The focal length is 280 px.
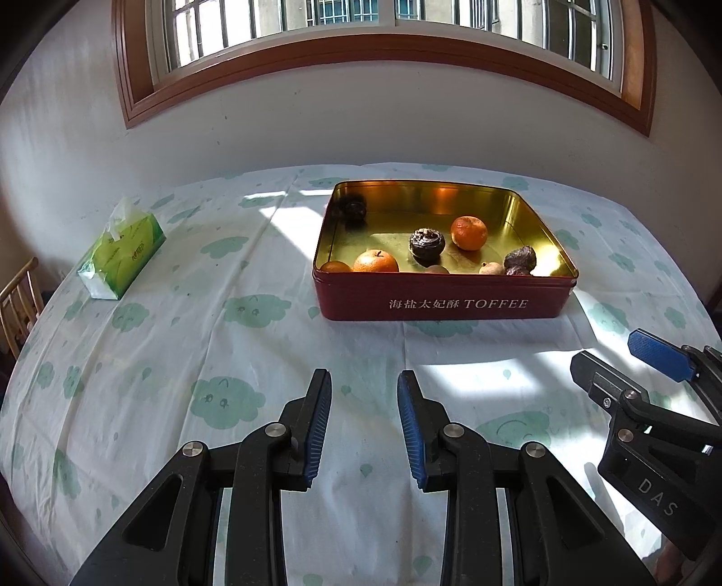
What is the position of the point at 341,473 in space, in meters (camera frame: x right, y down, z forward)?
(-0.013, 0.105, 0.150)

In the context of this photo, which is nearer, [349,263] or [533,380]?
[533,380]

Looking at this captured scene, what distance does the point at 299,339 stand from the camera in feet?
0.730

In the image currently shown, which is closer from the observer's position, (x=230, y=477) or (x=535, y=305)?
(x=230, y=477)

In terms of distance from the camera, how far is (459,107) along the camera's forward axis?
0.474 metres

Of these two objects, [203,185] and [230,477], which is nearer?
[230,477]

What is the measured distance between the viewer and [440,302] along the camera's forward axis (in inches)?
8.42

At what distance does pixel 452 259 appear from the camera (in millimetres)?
284

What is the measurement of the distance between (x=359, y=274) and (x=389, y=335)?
2.25 inches

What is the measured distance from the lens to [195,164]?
0.599 metres

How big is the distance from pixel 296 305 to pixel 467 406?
16.7 cm

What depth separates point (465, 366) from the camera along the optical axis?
0.199 m

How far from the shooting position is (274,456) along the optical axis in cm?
6.7

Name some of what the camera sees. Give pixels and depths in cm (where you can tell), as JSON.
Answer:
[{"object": "cloud-printed tablecloth", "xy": [226, 311], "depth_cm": 24.4}, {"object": "green soft pack", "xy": [121, 253]}, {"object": "red toffee tin", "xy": [445, 303], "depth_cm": 21.5}]

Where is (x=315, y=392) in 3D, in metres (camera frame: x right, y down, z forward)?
(-0.018, 0.033, 0.099)

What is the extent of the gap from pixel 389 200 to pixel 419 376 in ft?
0.760

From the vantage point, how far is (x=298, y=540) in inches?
4.66

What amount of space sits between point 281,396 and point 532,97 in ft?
2.433
